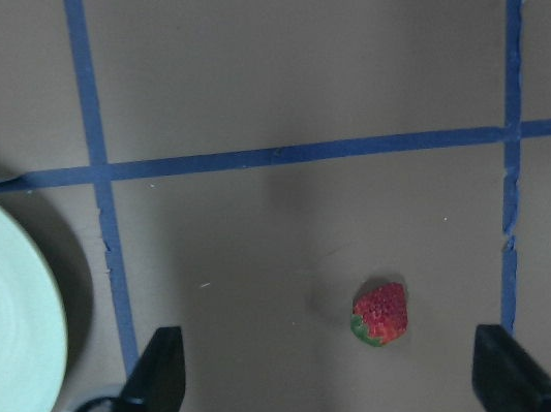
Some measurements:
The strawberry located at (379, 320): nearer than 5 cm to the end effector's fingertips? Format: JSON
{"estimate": false}
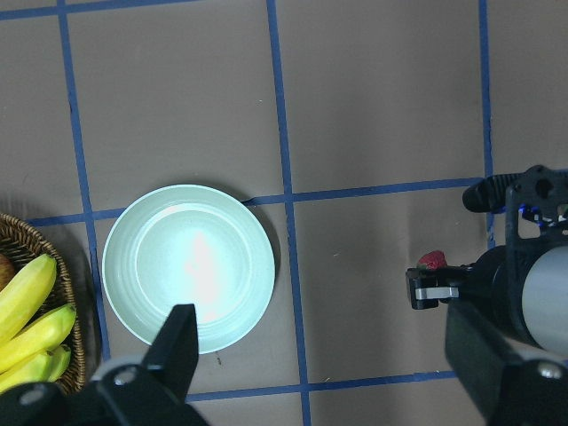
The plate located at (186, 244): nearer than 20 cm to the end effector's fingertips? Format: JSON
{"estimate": false}
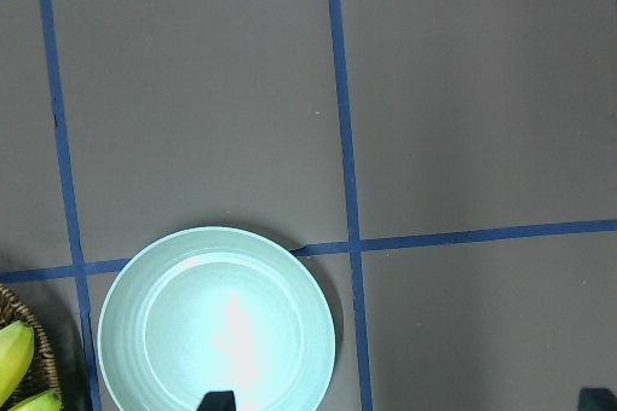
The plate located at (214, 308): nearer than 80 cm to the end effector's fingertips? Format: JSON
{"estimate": true}
